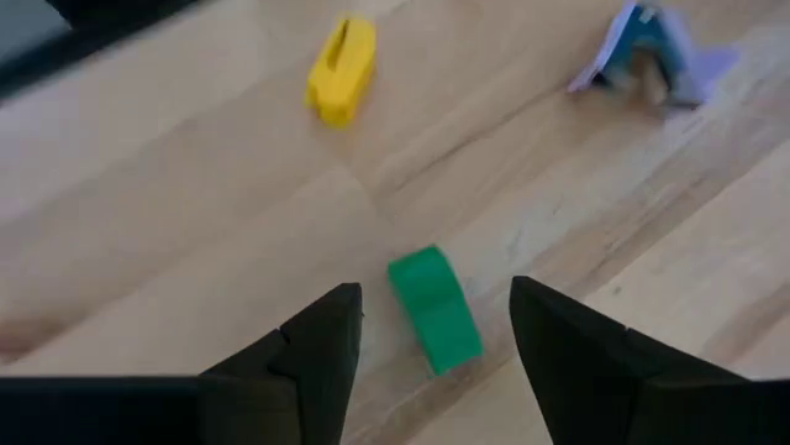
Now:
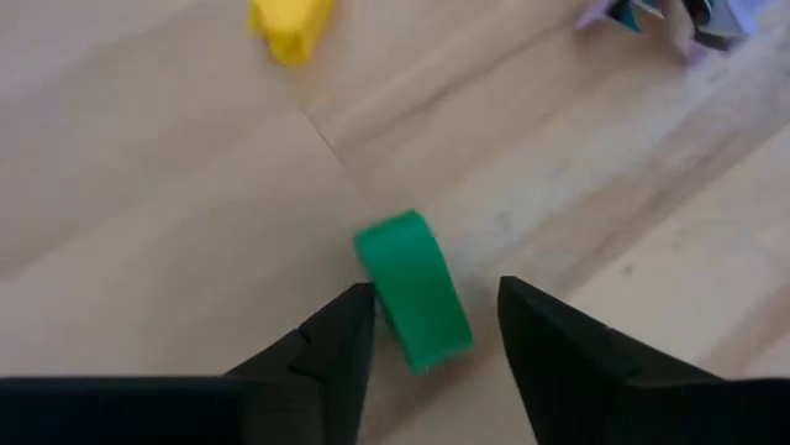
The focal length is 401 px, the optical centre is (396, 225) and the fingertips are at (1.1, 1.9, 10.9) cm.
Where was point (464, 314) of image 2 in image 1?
[477, 328]
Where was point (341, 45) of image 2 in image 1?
[375, 107]
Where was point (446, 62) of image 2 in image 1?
[461, 121]
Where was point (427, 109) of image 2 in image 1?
[447, 160]
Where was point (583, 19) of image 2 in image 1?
[574, 83]
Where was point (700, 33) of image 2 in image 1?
[673, 92]
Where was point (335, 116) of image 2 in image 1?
[371, 169]
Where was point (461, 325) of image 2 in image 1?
[474, 336]
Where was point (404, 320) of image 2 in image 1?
[428, 333]
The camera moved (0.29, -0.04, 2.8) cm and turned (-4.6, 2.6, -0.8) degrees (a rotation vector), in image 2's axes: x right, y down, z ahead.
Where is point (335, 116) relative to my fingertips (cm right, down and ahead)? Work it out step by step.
Match in image 1: (371, 169)
Lens distortion: small
Corrected for the turn = (371, 169) rotated by (4.6, -2.6, 0.8) degrees = (353, 135)
Parallax in y = 135 - 116 = 19 px
Pixels from centre = 135 - 225 = -90 px
Depth = (focal length * move down - pixels from centre * move ahead) / parallax = (401 * (-0.04) - (-90) * 2.8) / 19 = (-16.04 - (-252)) / 19 = 235.96 / 19 = 12.4 cm
Right of the camera = (x - centre x) * depth / focal length = (335 - 396) * 12.4 / 401 = -1.9 cm
Down from the camera = (y - centre y) * depth / focal length = (116 - 225) * 12.4 / 401 = -3.4 cm
From the fingertips = (right, down, depth) - fingertips = (-1.9, -3.4, 12.4) - (1.1, 1.9, 10.9) = (-3.0, -5.3, 1.5) cm
Would closing now pinch that exact spot? no
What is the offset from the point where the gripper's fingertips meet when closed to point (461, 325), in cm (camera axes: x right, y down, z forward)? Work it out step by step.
Match in image 1: (474, 336)
Lens distortion: small
Corrected for the turn = (474, 336) rotated by (4.6, -2.6, 0.8) degrees = (453, 302)
Parallax in y = 302 - 325 = -23 px
Pixels from centre = 302 - 225 = 77 px
Depth = (focal length * move down - pixels from centre * move ahead) / parallax = (401 * (-0.04) - 77 * 2.8) / (-23) = (-16.04 - 215.6) / (-23) = -231.64 / (-23) = 10.1 cm
Right of the camera = (x - centre x) * depth / focal length = (461 - 396) * 10.1 / 401 = 1.6 cm
Down from the camera = (y - centre y) * depth / focal length = (325 - 225) * 10.1 / 401 = 2.5 cm
From the fingertips = (right, down, depth) - fingertips = (1.6, 2.5, 10.1) - (1.1, 1.9, 10.9) = (0.5, 0.6, -0.8) cm
Would closing now pinch that exact spot? yes
